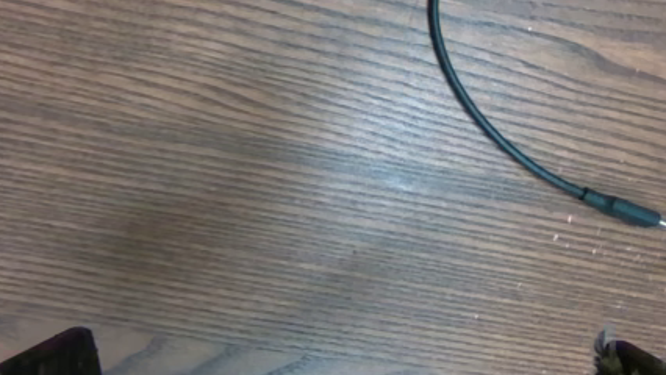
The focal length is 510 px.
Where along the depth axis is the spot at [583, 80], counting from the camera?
224 millimetres.
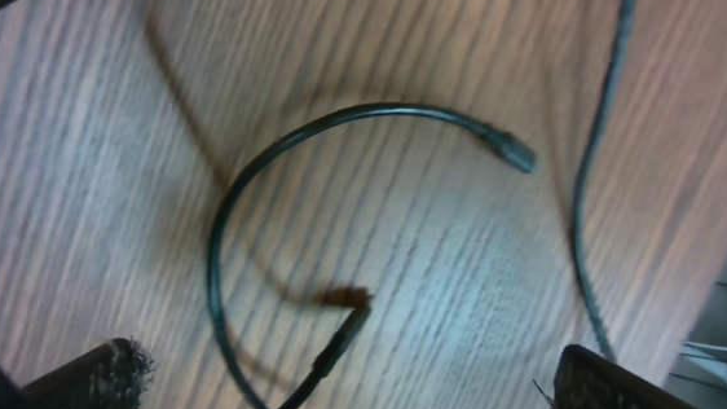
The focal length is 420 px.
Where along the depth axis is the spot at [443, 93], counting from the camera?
175 millimetres.
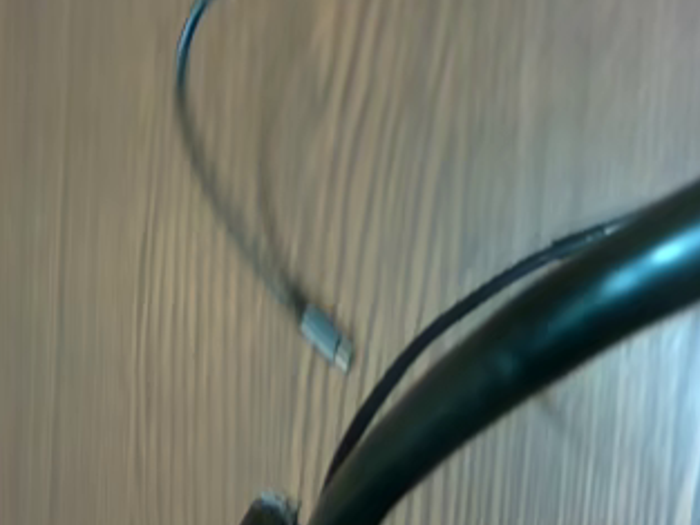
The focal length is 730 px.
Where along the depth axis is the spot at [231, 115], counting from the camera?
347 millimetres.
